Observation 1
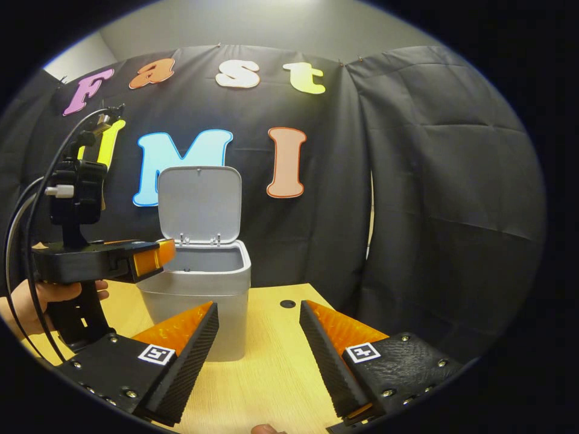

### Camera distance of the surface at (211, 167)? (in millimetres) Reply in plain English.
Approximately 370 mm.

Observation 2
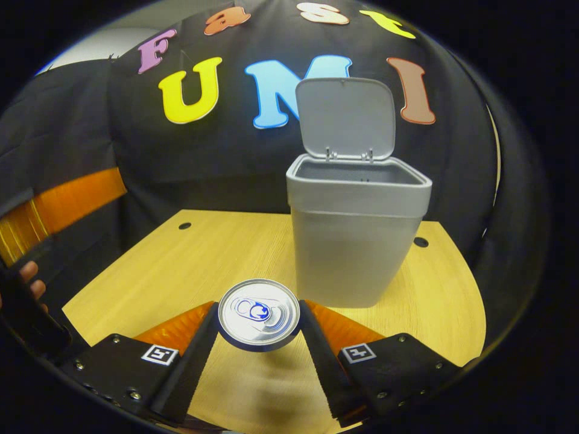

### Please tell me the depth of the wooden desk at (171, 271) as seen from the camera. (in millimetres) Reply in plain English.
426 mm, roughly.

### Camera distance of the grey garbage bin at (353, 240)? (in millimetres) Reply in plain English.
It's about 257 mm away.

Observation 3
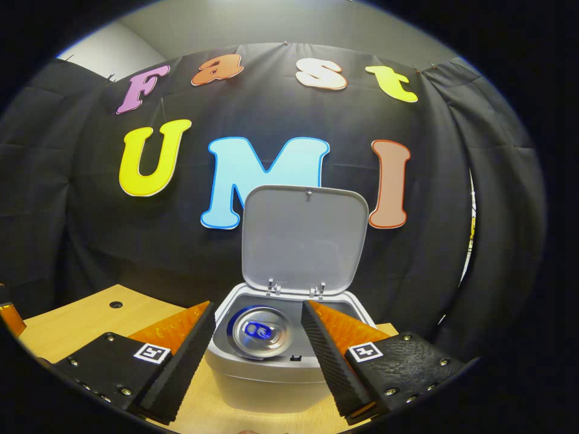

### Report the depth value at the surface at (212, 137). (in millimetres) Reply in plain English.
491 mm, roughly.

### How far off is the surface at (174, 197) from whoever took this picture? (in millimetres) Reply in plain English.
The surface at (174, 197) sits about 496 mm away.

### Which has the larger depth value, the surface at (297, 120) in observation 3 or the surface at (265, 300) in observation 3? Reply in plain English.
The surface at (297, 120) in observation 3, I'd say.

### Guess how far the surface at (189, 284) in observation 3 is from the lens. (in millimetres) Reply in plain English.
Maybe 528 mm.

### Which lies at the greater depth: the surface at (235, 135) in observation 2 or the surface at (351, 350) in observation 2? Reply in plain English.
The surface at (235, 135) in observation 2 is farther.

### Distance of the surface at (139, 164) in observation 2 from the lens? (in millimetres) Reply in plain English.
About 653 mm.

